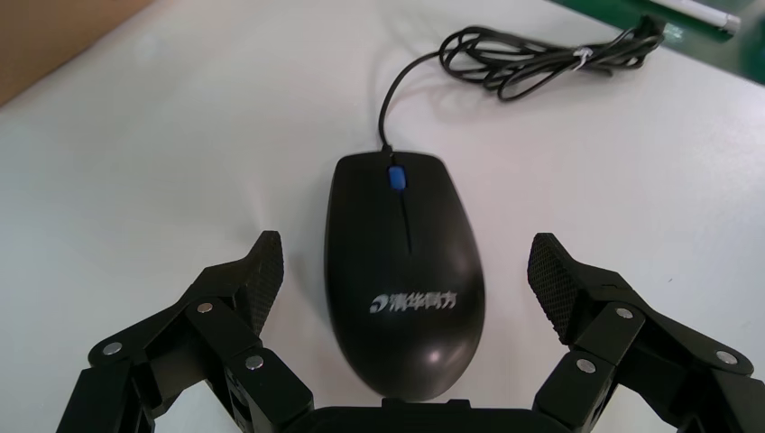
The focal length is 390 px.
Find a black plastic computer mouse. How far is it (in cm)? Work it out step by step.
Position in the image: (402, 263)
Endpoints: (325, 283), (481, 267)
Size in pixels = √((481 − 325)² + (283 − 267)²) = 157 px
Real size ≈ 6.0 cm
Depth = focal length × real size ÷ size in pixels = 390 × 6.0 ÷ 157 = 14.9 cm
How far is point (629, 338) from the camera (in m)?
0.089
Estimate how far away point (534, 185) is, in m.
0.207
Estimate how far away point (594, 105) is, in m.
0.241
